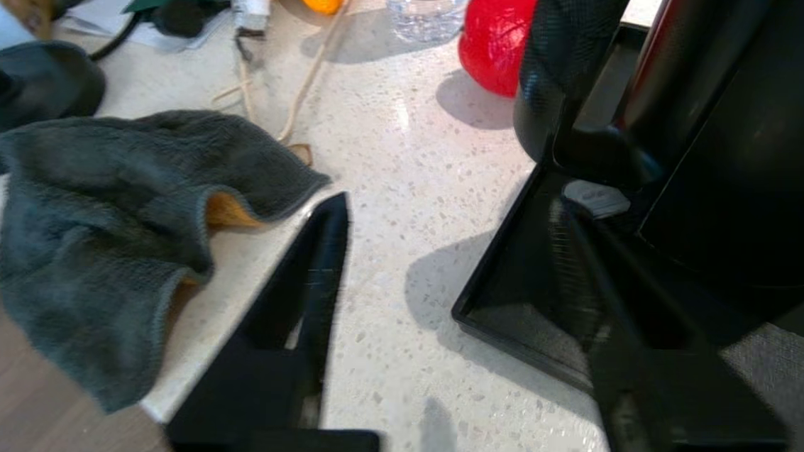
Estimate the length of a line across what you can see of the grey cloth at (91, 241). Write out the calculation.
Actual size ≈ 16.1 cm
Edge pixels: (19, 326), (205, 110)
Size in the image = √((205 - 19)² + (326 - 110)²) = 285 px
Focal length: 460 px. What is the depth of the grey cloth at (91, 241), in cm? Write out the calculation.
Distance = focal length · actual size / size in the image = 460 · 16.1 / 285 = 26.0 cm
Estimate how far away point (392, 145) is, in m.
0.29
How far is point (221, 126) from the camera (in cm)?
28.3
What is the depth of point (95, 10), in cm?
42.4
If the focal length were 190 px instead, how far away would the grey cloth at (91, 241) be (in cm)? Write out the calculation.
Distance = focal length · actual size / size in the image = 190 · 16.1 / 285 = 10.7 cm
